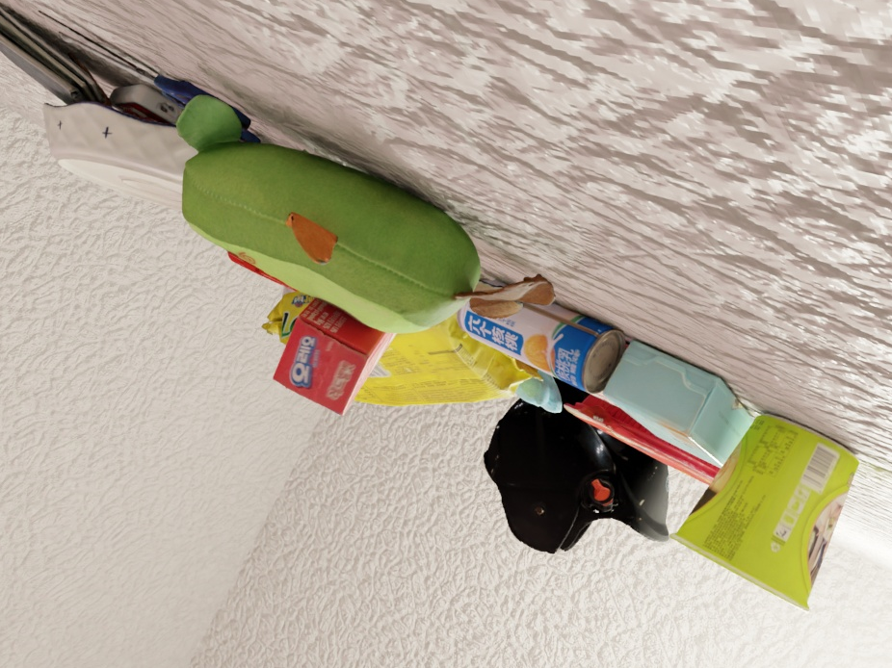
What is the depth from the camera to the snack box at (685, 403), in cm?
71.8
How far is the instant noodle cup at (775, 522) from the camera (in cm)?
68.5
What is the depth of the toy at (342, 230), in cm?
55.6
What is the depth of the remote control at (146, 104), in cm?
75.5
